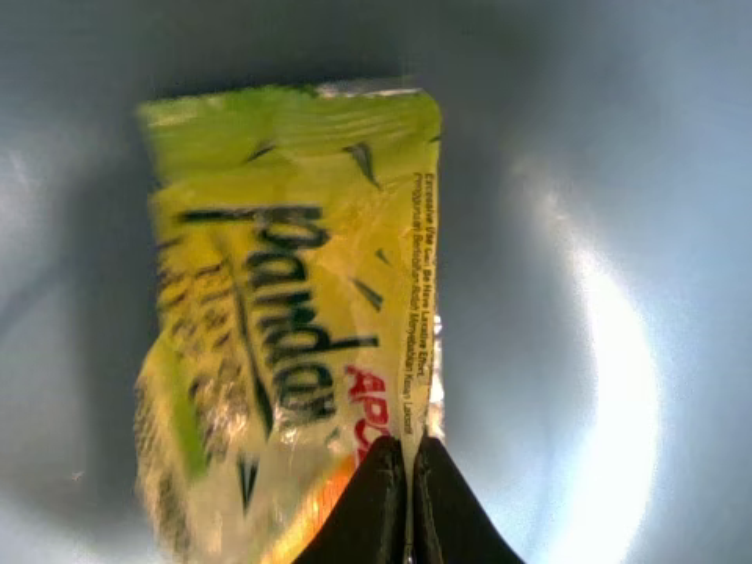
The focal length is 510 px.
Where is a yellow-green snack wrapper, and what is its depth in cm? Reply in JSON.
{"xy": [289, 370], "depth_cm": 9.2}
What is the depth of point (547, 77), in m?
0.103
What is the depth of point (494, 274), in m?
0.106
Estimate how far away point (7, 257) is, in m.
0.080
